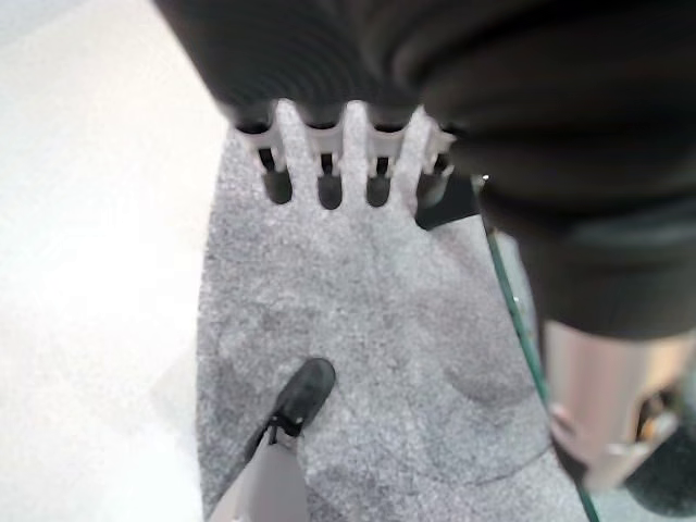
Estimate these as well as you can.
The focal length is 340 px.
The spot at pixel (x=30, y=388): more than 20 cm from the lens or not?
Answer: Yes.
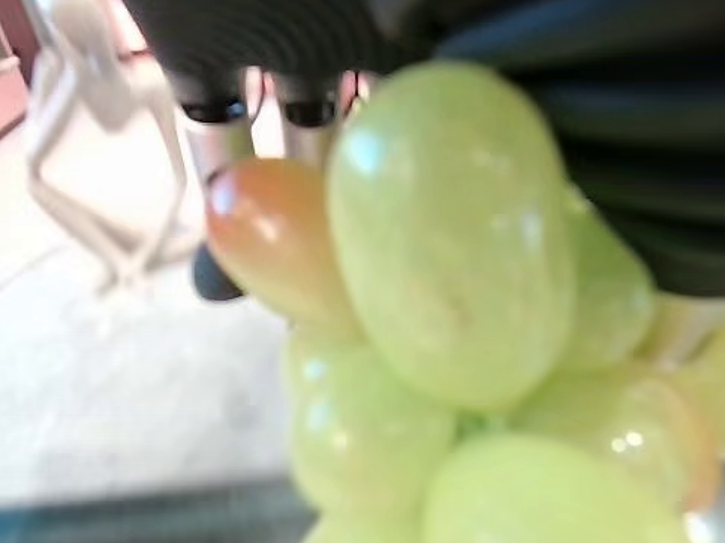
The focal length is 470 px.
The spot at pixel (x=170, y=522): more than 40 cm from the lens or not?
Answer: No.
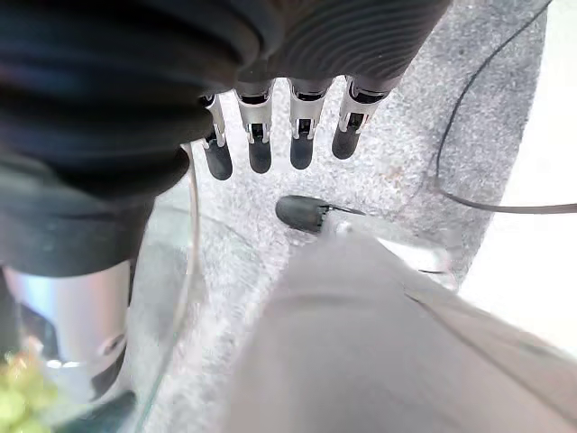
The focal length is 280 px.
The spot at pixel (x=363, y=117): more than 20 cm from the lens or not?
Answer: No.
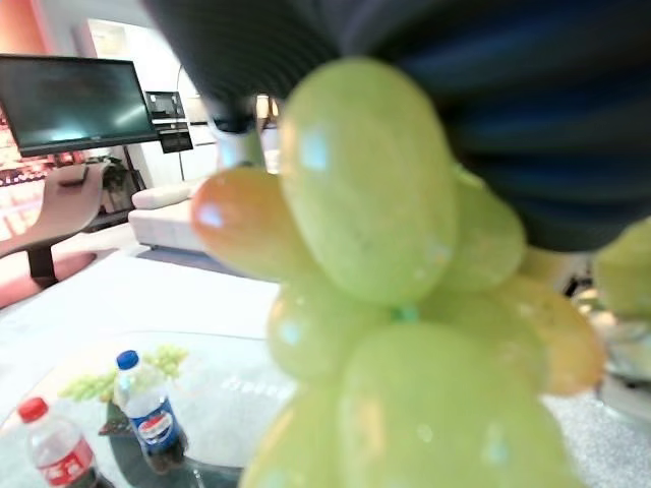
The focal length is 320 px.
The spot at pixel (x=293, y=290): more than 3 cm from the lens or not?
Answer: Yes.
